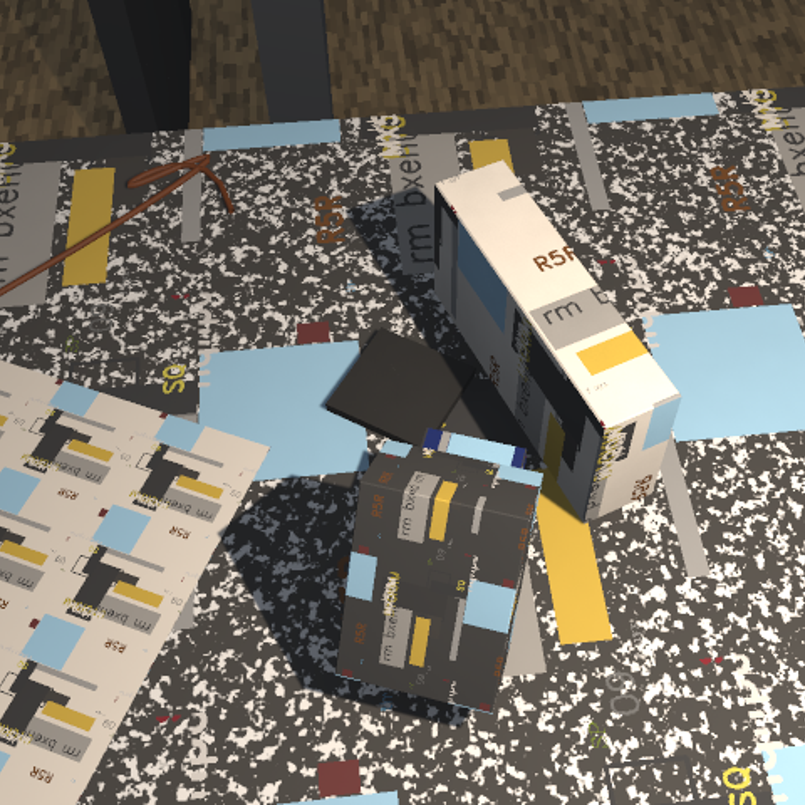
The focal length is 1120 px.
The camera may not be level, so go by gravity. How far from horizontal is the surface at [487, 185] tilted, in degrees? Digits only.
0
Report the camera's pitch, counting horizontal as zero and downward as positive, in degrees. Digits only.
55
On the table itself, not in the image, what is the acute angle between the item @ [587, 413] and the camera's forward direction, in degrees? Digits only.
23
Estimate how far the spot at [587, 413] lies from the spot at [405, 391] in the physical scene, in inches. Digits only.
4.9
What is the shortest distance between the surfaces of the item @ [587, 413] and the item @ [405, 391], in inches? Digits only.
0.2
